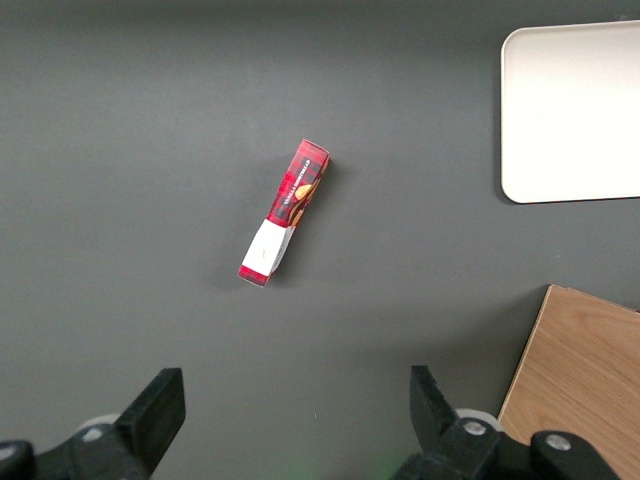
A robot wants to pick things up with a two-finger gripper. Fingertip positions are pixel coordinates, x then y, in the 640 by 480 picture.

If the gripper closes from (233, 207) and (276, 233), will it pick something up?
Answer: No

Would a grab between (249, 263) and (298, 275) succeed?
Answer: No

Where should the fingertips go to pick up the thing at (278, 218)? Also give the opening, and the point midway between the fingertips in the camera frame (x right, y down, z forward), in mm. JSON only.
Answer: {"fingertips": [[267, 205], [301, 222]], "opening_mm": 56, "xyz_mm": [-55, -45, 558]}

